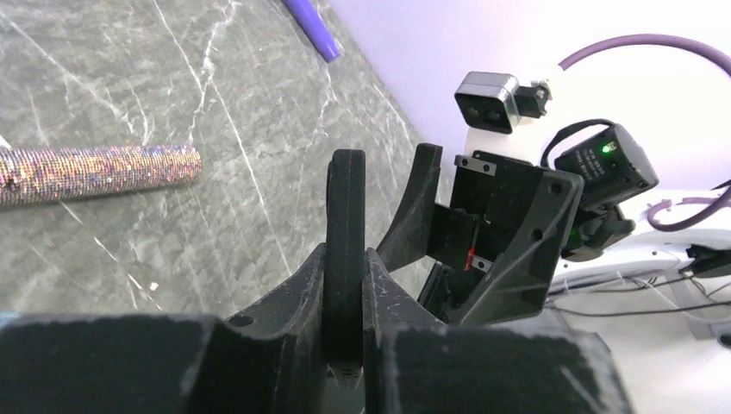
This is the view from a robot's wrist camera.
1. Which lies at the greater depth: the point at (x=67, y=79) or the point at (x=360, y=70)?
The point at (x=360, y=70).
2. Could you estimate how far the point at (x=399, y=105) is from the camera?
Around 30.3 inches.
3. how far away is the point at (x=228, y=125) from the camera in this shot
Around 17.5 inches.
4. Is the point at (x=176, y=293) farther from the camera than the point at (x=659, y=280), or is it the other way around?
The point at (x=659, y=280).
